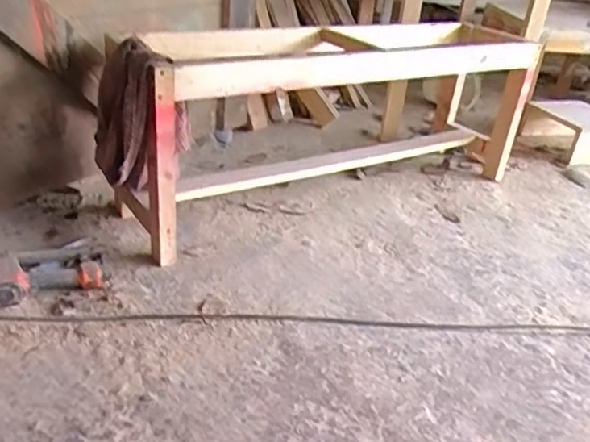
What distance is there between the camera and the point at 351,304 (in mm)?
1240

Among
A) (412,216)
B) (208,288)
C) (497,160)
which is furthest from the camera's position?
(497,160)

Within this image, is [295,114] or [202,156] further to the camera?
[295,114]

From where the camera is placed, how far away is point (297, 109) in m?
2.12

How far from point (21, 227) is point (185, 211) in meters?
0.40

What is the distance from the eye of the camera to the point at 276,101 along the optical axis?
2.00m

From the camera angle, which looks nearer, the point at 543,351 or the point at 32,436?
the point at 32,436

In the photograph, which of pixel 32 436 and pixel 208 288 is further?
pixel 208 288

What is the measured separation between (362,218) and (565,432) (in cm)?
79.1

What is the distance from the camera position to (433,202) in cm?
174.4

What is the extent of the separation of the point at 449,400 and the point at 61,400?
65.6 centimetres

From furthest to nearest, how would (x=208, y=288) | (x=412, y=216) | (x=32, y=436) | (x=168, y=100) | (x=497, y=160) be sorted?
(x=497, y=160) > (x=412, y=216) > (x=208, y=288) > (x=168, y=100) > (x=32, y=436)

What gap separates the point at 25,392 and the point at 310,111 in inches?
59.12

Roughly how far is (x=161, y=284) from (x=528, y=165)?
4.830 feet

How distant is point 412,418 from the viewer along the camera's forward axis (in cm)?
96.4

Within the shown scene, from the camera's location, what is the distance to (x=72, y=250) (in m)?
1.28

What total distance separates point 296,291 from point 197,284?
0.706 feet

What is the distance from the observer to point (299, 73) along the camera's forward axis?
1.27 metres

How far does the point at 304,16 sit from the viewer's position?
2382 mm

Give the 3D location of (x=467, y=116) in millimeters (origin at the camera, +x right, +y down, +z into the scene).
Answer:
(767, -463, 2544)

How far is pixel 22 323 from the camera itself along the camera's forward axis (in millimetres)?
1080

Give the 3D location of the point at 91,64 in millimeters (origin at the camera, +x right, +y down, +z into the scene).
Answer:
(-437, -335, 1231)

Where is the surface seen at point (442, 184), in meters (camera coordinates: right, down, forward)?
(0.483, -0.120, 1.882)
